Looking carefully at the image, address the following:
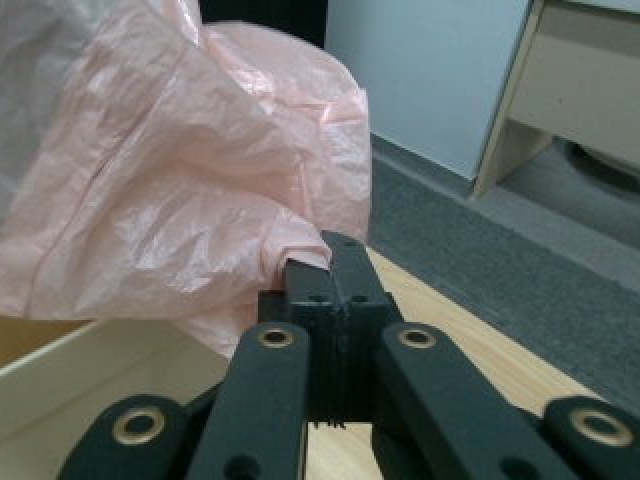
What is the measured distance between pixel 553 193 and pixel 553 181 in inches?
3.36

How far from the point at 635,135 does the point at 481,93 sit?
17.02 inches

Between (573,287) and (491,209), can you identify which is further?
(491,209)

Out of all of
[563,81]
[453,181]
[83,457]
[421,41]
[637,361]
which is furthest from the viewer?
[453,181]

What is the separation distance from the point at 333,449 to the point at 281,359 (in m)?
0.349

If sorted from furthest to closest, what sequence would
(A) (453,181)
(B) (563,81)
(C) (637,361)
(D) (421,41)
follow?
(A) (453,181) → (D) (421,41) → (B) (563,81) → (C) (637,361)

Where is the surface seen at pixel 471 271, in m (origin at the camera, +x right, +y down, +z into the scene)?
(0.459, 0.095, 1.380)

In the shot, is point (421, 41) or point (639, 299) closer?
point (639, 299)

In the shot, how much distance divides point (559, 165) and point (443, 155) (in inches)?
21.13

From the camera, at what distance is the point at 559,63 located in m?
1.282

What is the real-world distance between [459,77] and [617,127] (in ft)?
1.553

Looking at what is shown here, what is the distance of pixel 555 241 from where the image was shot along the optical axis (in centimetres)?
150.0

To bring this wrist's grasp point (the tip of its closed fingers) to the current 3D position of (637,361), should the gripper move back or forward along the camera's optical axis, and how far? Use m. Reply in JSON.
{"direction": "forward", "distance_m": 1.050}

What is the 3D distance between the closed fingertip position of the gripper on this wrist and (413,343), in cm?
4.4

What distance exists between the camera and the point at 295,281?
89 millimetres

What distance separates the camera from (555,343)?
1192mm

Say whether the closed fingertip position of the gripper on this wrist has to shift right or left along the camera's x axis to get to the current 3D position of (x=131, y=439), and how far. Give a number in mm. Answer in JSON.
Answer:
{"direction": "left", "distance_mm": 23}

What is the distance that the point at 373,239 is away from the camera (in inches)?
58.10

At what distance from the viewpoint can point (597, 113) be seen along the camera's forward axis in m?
1.279

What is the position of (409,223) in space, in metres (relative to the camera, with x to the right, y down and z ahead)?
(0.305, -0.059, 1.546)

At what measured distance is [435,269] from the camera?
1.380 m

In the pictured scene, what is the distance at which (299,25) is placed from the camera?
144.1 cm

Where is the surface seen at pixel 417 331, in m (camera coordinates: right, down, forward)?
(0.016, 0.015, 0.075)

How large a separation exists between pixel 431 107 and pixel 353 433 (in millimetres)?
1428

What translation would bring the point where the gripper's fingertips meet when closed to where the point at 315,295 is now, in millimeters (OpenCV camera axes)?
(0, 4, -29)

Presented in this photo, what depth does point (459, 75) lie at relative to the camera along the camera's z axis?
147.4 centimetres

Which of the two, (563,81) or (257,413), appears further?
(563,81)
